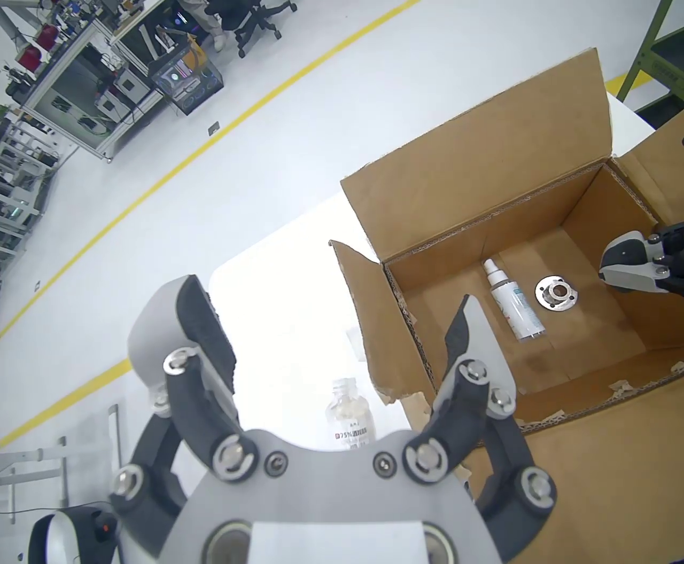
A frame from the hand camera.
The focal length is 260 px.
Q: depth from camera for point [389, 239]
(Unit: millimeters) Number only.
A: 335
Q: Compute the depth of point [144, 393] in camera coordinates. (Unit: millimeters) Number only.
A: 1504
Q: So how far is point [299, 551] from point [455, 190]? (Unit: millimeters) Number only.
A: 341
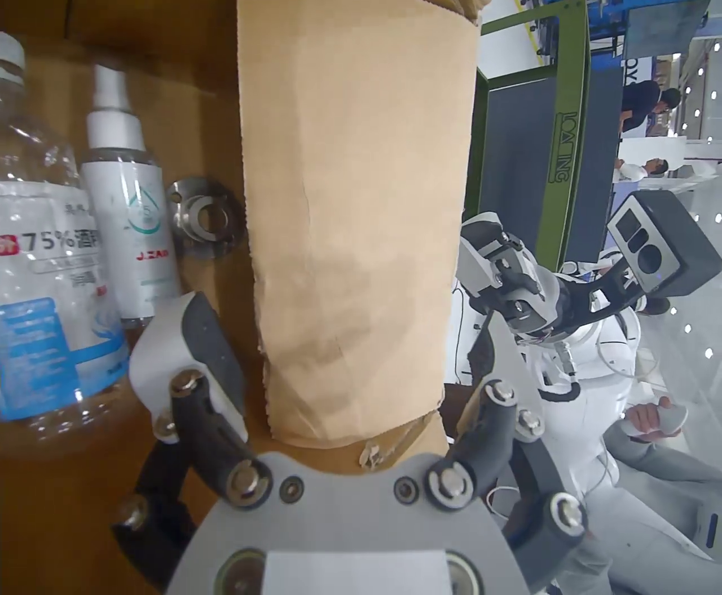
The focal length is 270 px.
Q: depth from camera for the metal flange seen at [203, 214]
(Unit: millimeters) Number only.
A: 177
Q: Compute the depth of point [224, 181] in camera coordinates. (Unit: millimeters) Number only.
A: 190
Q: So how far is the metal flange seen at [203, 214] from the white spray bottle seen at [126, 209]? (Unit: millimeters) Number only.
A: 48
